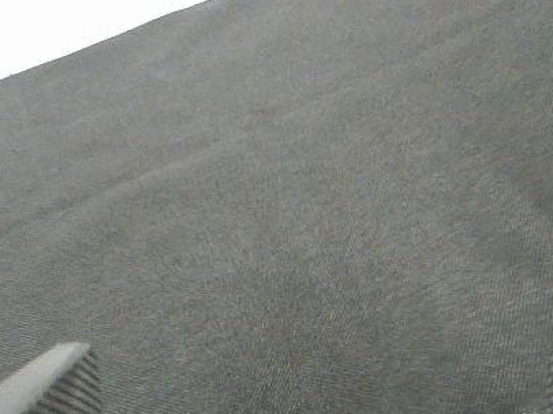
(1) what is distance of the surface at (505, 127) to the camera
(in cm) No need to be exact.
Solution: 42 cm
(2) Would you say the surface at (522, 167) lies more than 20 cm from where the camera is?
Solution: yes
(3) Of the two, the surface at (232, 211) and the surface at (47, 64), which is closest to the camera?
Solution: the surface at (232, 211)
(4) For this image, is the surface at (209, 388) less than 82 cm away from the camera?
Solution: yes
(5) The surface at (92, 150): less than 100 cm from camera?
Solution: yes
(6) Say the depth of the surface at (141, 3). (in cm) No need to be exact.
Solution: 70 cm
(7) How far is it from the surface at (92, 150) over to the surface at (522, 167), in cm? No need to be exact.
Solution: 32 cm
